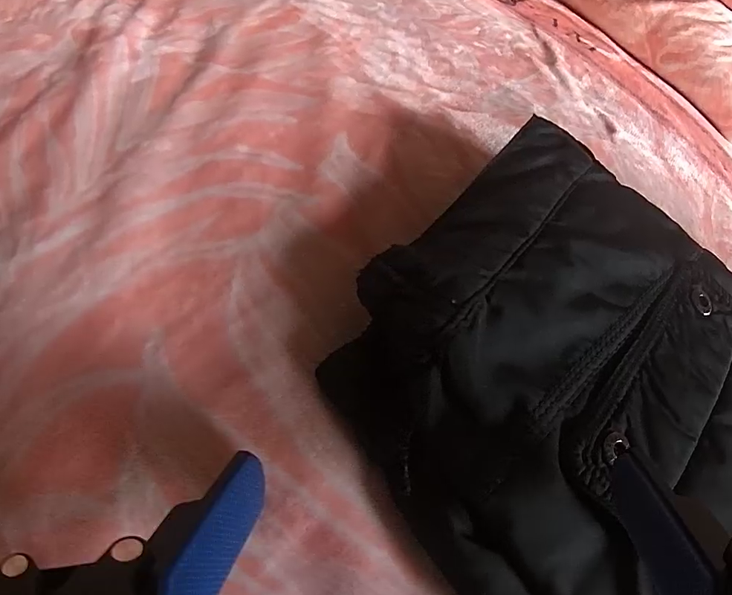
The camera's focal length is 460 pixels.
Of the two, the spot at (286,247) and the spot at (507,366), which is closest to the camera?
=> spot at (507,366)
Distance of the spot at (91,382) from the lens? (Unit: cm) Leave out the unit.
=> 12.1
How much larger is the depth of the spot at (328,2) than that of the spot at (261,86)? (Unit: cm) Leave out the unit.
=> 7.7
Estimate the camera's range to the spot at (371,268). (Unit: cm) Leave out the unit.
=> 14.5
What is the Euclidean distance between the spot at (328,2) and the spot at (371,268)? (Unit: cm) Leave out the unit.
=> 26.1
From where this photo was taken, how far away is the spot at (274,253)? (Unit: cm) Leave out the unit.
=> 16.6
